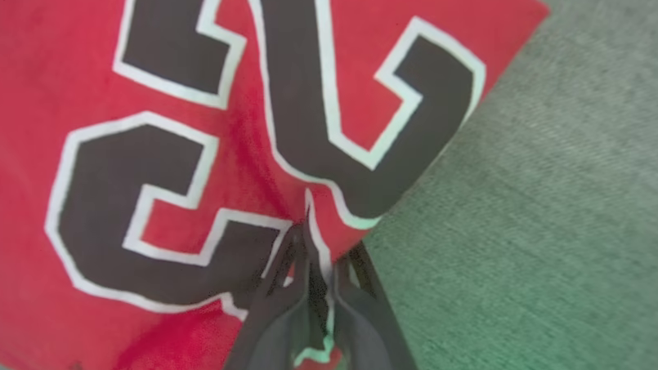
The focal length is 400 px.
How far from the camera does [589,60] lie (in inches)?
3.69

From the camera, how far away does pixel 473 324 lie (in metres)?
0.102

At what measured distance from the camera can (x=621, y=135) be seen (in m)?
0.094

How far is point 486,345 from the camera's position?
10.2 centimetres

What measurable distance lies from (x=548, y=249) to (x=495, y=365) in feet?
0.103

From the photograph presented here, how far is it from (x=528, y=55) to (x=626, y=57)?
0.072 ft

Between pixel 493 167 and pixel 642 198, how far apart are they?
0.111ft

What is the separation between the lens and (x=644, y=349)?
0.097 m

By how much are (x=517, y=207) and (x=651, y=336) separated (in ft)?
0.141

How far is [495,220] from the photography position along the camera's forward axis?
0.325 ft

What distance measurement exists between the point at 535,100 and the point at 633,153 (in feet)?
0.081

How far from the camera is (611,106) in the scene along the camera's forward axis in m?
0.094

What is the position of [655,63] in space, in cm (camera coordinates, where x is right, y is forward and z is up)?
(7.5, 9.2, 2.8)

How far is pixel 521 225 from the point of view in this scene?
0.098 meters

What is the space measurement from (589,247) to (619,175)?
1.8 cm

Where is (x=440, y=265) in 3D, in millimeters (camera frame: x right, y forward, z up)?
(27, 102, -20)

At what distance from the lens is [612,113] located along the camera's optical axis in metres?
0.094

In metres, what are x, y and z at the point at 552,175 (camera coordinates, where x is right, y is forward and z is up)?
(0.053, 0.096, 0.002)
